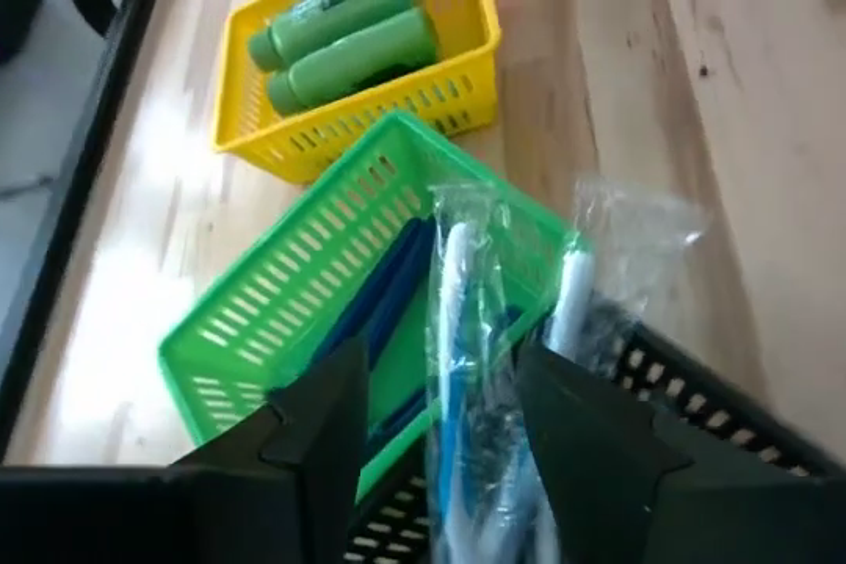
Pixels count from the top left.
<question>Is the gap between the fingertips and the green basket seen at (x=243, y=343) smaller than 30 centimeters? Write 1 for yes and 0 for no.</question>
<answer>1</answer>
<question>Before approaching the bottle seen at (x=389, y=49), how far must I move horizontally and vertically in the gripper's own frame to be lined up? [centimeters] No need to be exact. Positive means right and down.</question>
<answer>-2, -9</answer>
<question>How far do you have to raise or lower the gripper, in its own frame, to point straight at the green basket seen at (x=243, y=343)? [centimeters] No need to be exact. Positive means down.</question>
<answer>6</answer>
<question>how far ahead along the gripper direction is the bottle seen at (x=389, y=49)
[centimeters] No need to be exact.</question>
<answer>23</answer>
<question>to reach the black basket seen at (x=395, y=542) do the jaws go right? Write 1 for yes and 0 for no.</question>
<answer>0</answer>
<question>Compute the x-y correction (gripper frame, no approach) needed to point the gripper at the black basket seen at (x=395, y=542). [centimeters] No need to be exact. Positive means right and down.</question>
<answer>-1, 11</answer>
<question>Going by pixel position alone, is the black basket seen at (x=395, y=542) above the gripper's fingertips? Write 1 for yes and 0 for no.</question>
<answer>0</answer>
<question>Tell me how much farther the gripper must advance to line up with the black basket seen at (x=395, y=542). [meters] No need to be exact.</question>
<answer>0.06</answer>
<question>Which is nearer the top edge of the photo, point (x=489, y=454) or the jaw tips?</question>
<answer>the jaw tips</answer>
